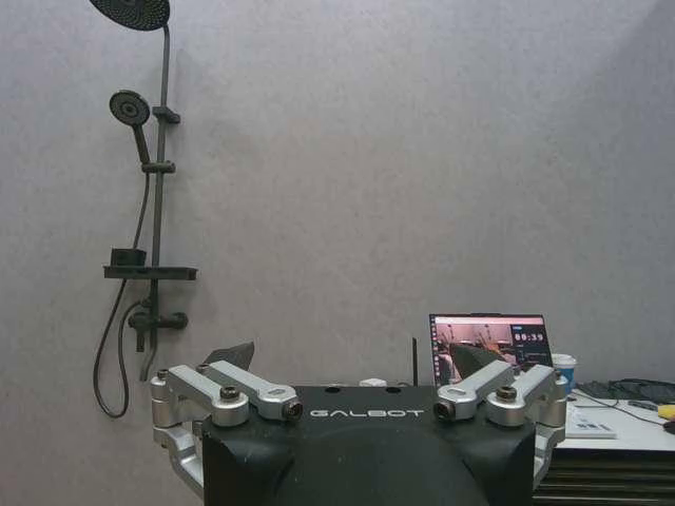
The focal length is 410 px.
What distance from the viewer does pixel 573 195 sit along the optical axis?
1.412m

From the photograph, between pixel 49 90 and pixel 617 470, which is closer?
pixel 617 470

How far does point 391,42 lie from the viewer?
1.463 meters

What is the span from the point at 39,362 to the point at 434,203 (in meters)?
1.470

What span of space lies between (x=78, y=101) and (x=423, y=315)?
144.5cm

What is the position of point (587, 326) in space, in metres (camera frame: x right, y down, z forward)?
(0.861, 0.242, 1.380)

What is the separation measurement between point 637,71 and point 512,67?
0.437m

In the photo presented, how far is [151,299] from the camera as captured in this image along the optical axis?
1354mm

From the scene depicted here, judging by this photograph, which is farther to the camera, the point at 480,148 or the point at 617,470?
the point at 480,148

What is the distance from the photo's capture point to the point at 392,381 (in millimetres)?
1382

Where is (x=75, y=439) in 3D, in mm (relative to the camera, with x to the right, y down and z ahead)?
(-878, 630, 1391)

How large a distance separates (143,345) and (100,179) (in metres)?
0.620

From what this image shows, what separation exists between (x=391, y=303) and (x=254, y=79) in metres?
0.926

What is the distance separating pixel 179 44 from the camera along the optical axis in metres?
1.484

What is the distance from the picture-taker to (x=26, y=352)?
1.416 m

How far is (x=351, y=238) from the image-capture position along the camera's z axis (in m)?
1.420

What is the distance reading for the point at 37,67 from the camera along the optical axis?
149.0cm

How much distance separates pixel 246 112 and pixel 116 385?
105.1 centimetres

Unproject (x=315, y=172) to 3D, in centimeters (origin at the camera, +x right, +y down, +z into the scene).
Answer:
(-5.9, -28.8, 143.8)

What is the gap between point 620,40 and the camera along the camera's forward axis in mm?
1445
